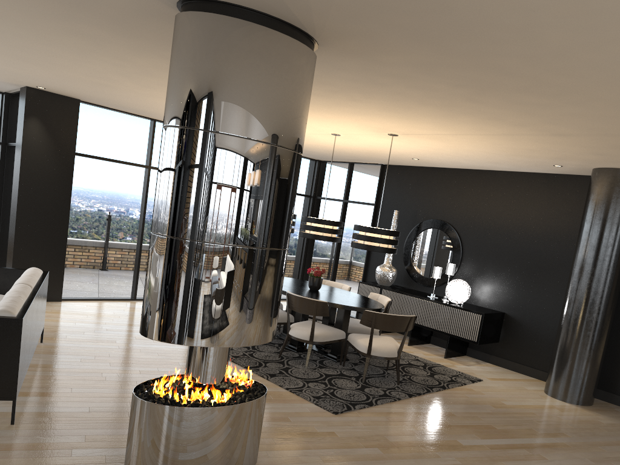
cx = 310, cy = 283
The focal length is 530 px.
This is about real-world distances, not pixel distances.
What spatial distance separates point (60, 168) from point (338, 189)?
187 inches

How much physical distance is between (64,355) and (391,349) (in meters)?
3.36

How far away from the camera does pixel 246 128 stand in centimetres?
291

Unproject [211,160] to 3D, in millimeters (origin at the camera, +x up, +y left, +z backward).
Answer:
(665, 529, -2875)

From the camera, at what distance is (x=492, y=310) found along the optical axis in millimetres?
7592

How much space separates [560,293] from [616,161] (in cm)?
203

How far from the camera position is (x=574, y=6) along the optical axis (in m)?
2.21

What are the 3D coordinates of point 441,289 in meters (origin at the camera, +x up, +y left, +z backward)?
(-0.08, -2.04, -8.29)

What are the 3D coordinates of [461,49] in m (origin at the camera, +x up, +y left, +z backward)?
(1.29, -0.83, -2.94)

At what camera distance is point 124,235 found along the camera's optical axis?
7.94 meters

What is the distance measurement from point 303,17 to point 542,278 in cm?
556

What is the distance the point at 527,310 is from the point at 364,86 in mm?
4538

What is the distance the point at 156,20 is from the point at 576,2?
233cm

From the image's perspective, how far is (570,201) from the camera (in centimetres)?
695

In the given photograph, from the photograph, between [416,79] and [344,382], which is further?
[344,382]

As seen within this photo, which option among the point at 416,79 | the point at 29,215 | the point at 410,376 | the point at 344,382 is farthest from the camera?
the point at 29,215

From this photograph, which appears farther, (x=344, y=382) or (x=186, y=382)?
(x=344, y=382)

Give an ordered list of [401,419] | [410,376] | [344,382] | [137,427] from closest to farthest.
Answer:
[137,427] → [401,419] → [344,382] → [410,376]

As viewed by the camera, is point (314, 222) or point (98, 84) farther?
point (314, 222)

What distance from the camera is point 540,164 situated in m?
6.57

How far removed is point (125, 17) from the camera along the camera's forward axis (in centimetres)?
329

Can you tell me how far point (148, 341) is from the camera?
613cm

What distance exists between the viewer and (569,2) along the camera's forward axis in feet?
7.16
